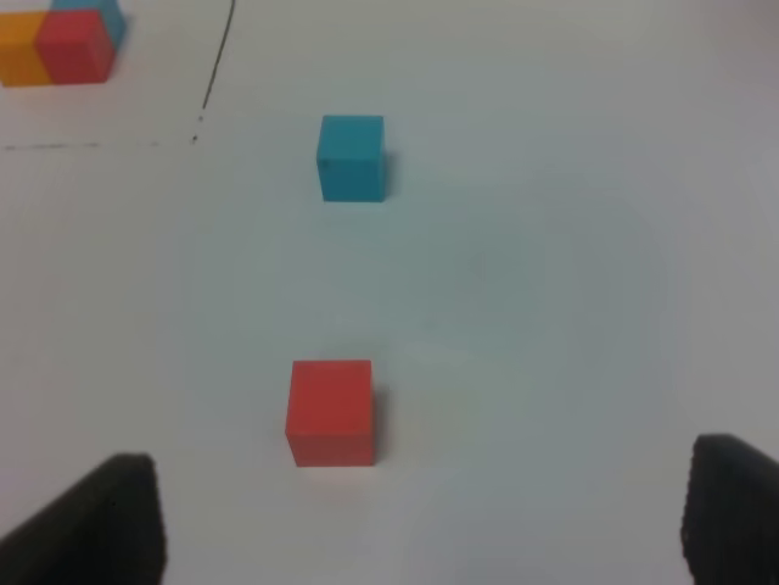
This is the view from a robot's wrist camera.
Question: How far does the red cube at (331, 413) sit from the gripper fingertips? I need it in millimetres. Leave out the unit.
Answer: 227

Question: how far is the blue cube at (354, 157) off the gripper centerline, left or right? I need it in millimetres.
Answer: 23 to the left

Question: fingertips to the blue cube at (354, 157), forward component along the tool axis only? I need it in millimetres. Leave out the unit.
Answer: 351

